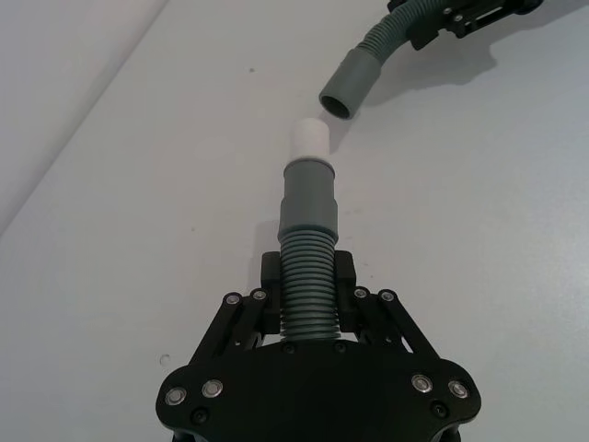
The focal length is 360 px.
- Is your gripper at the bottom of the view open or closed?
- Closed around a ribbed tube
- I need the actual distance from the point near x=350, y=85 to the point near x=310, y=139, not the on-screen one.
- Approximately 8.2 cm.
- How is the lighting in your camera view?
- The lighting is soft and somewhat dim, with faint shadows on the pale surface.
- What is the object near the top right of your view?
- It is a grey ribbed hose with a smooth, open-ended cuff, next to some black gripper parts.
